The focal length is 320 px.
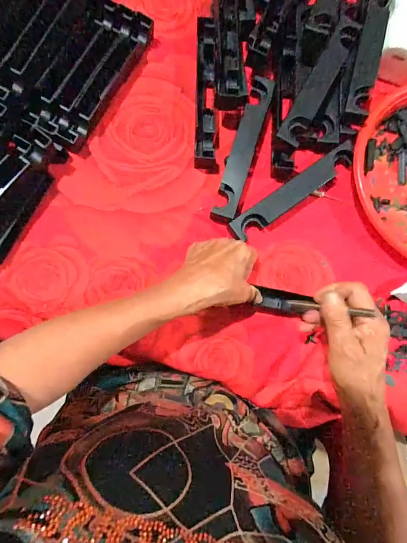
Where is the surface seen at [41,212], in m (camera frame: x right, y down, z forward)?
(-0.197, -0.071, 0.392)

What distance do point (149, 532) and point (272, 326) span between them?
0.262 metres

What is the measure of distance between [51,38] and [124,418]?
431mm

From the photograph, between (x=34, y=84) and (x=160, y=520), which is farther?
(x=34, y=84)

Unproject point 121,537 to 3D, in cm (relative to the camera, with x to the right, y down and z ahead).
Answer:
(-4.3, 14.1, 17.0)

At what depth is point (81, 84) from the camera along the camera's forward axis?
39.9 cm

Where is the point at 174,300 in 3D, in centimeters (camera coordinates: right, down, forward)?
(-2.7, 2.7, 30.2)

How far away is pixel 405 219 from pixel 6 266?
507 mm

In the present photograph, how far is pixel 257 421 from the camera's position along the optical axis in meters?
0.382

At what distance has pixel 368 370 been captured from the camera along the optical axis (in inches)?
11.15

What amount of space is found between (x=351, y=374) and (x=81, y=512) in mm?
231

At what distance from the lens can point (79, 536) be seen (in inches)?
6.47

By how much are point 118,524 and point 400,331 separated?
385 mm

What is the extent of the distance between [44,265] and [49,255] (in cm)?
1.4

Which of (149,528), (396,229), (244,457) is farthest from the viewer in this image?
(396,229)

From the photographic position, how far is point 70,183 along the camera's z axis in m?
0.401

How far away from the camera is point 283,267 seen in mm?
414

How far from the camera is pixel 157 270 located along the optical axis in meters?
0.401

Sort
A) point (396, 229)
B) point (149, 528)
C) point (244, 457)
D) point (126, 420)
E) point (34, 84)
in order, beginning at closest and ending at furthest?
point (149, 528)
point (126, 420)
point (244, 457)
point (34, 84)
point (396, 229)

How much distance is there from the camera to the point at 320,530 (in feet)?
0.749

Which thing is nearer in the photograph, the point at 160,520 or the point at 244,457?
the point at 160,520

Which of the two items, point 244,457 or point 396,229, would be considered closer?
point 244,457

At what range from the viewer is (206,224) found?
16.13 inches
